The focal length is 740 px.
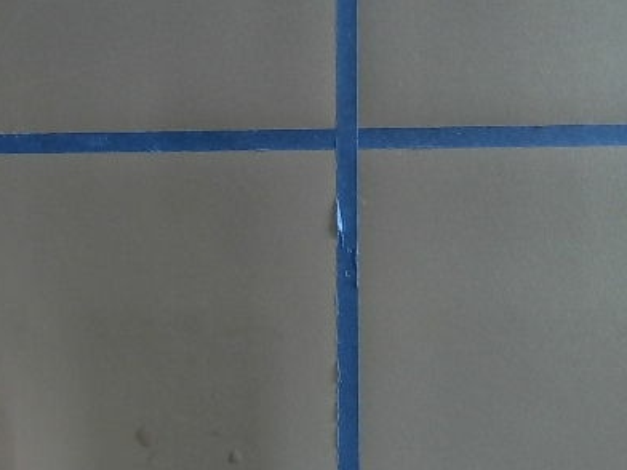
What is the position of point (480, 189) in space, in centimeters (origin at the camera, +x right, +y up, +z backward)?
(7.9, 2.2, -35.3)

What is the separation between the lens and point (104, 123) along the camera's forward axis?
1.172 ft

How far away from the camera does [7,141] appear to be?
358mm

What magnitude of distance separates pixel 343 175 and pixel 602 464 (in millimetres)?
178

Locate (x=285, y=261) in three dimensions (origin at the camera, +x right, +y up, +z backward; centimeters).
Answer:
(-1.3, -1.3, -35.4)

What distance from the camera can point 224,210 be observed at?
1.165ft

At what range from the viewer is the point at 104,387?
13.95 inches

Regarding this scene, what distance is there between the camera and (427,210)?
0.353m

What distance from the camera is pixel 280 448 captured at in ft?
1.156

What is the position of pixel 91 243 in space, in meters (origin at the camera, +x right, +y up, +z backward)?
(-0.108, -0.004, -0.356)

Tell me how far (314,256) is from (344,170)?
44 mm

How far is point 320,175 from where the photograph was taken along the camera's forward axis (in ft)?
1.164

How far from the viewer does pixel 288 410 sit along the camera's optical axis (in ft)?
1.157

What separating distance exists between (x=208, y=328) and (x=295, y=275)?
0.159 feet

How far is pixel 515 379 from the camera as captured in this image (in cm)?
35.2

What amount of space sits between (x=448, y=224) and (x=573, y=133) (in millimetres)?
72

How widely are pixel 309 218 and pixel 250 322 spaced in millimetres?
57

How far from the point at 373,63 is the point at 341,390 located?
0.157 m
